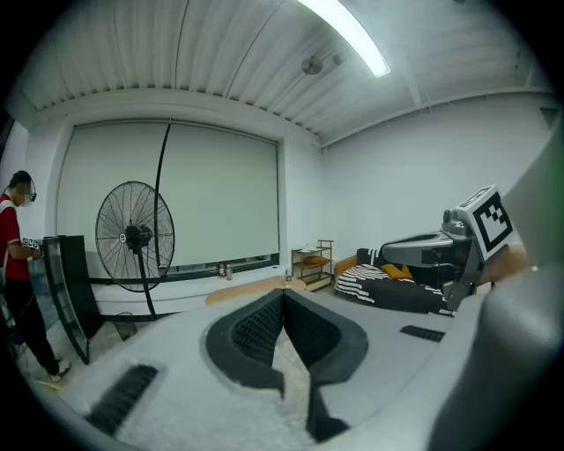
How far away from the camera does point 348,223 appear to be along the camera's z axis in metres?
2.27

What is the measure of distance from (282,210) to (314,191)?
2.460ft

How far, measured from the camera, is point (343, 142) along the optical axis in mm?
2215

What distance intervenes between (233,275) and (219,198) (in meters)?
1.09

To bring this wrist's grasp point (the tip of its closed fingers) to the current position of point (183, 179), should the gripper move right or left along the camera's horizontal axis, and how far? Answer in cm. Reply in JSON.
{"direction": "left", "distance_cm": 124.2}

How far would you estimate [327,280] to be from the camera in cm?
209.2

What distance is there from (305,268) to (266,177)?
60.33 inches

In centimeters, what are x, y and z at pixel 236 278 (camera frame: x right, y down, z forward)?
(-61.0, 72.1, 166.2)

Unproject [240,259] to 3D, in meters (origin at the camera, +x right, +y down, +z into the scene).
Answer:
(-0.678, 0.555, 2.060)

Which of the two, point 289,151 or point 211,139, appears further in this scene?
point 289,151

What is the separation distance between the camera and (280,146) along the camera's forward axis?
6.901 ft

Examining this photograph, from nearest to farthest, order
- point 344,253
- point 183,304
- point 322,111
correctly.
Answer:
point 183,304, point 322,111, point 344,253

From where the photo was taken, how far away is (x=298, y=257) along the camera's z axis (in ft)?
7.05

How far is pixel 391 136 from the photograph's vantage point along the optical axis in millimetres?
1501

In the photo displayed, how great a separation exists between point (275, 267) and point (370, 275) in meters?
1.43

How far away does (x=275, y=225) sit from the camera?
216.7 centimetres

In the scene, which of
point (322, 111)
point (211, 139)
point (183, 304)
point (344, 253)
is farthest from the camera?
point (344, 253)

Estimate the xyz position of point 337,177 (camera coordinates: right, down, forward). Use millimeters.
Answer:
(1066, -929, 2398)

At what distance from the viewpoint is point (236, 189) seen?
1803 mm

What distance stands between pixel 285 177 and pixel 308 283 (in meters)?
1.77

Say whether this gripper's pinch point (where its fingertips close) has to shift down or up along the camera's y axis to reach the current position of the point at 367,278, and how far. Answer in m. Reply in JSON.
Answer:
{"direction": "down", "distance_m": 0.622}

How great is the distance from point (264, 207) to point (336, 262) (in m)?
1.64

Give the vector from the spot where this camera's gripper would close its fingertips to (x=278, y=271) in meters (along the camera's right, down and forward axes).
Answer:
(-0.058, 0.665, 1.870)

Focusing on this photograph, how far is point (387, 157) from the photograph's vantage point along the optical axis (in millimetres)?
1622

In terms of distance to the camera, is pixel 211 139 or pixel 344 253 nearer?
pixel 211 139

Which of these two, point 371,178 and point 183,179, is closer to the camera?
point 183,179

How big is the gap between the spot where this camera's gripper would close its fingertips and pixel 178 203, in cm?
182.6
